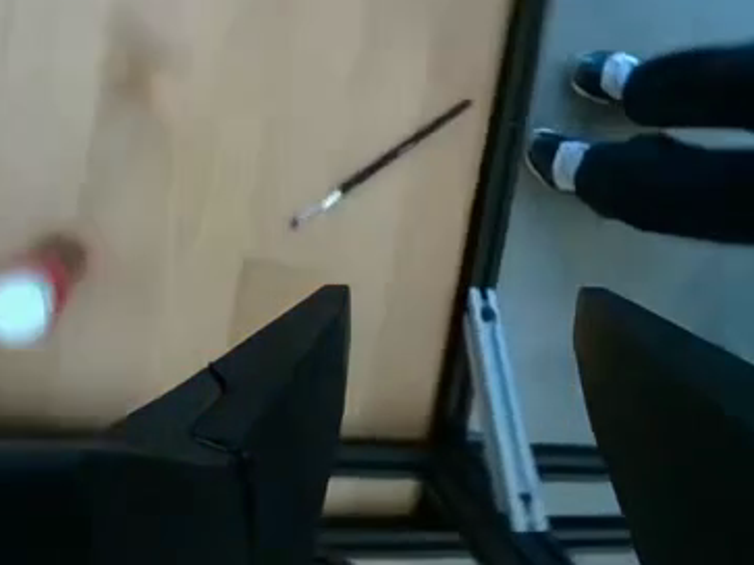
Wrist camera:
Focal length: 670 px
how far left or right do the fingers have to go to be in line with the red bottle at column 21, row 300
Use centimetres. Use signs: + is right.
-17
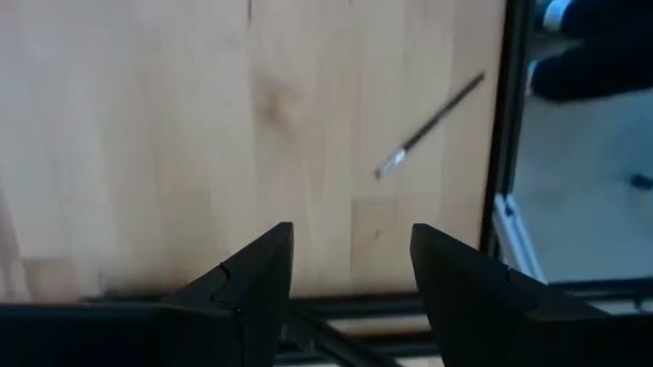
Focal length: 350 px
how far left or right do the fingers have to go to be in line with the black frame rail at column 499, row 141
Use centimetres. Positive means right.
17
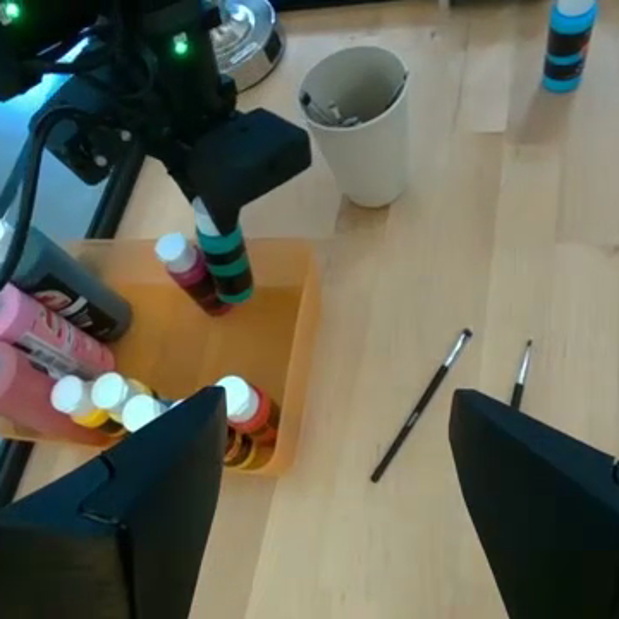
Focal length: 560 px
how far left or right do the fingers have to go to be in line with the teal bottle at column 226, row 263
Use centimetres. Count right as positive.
-6
